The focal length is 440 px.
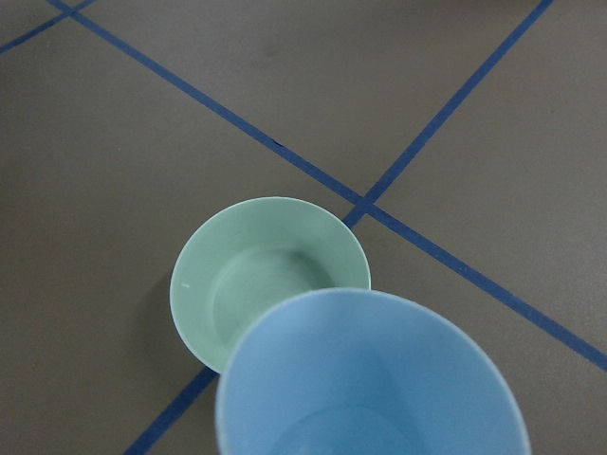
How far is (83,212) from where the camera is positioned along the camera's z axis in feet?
1.13

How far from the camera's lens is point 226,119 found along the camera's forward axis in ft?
1.28

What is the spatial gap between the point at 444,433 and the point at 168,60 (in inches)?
16.14

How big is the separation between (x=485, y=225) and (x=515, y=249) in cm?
2.7

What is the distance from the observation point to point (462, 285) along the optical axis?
304 millimetres

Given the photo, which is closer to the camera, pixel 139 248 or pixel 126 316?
pixel 126 316

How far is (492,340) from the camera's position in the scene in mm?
284

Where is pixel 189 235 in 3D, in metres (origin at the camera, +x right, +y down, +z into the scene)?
(-0.087, 0.007, 0.332)

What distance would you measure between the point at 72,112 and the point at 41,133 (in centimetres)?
3.3

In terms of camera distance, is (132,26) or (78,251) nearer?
(78,251)

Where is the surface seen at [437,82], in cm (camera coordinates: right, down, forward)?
(12.4, -13.3, 40.5)

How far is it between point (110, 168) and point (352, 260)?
22.4 cm

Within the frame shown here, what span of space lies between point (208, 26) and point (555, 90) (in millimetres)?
346

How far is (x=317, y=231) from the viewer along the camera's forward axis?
0.30 m

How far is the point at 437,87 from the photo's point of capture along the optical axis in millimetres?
402

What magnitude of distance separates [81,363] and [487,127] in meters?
0.36

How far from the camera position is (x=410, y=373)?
0.16 meters

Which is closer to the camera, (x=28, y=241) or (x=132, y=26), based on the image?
(x=28, y=241)

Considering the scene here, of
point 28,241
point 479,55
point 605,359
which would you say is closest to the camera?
point 605,359

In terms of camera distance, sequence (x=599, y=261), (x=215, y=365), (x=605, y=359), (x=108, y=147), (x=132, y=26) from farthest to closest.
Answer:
1. (x=132, y=26)
2. (x=108, y=147)
3. (x=599, y=261)
4. (x=605, y=359)
5. (x=215, y=365)

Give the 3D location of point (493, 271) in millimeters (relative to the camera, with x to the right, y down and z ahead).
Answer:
(134, 32, 309)

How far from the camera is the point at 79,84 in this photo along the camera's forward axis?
1.378 ft

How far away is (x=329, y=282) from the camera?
0.30 meters
